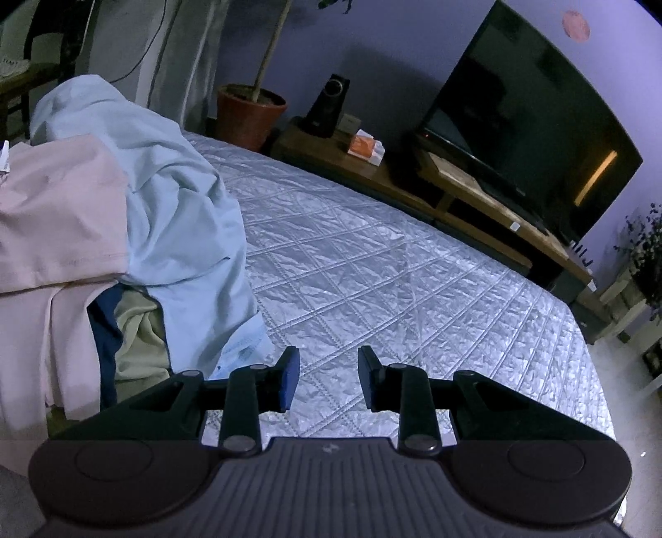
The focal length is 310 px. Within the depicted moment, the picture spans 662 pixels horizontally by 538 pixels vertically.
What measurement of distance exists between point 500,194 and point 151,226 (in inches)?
48.62

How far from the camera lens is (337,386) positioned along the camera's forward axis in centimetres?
29.0

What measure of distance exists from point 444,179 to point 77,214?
3.288 feet

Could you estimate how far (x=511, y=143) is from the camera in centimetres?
95.7

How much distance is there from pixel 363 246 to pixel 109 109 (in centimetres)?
38.2

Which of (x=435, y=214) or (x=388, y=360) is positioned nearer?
(x=388, y=360)

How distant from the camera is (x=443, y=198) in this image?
0.996 metres

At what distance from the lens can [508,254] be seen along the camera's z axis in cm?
109.9

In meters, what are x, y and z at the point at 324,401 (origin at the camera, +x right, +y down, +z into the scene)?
(-0.003, 0.107, 0.274)

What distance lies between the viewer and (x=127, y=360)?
0.195 metres

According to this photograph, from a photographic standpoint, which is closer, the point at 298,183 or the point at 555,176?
the point at 298,183

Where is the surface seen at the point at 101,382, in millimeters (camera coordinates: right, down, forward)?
(-153, 66, 162)

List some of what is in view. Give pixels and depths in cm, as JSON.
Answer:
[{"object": "quilted bed cover", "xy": [393, 282], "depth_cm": 43.3}]

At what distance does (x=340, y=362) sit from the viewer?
310 millimetres

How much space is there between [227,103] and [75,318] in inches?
34.99

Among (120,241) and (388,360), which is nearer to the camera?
(120,241)

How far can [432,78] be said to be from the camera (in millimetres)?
1053

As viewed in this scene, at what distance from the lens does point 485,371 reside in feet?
1.266
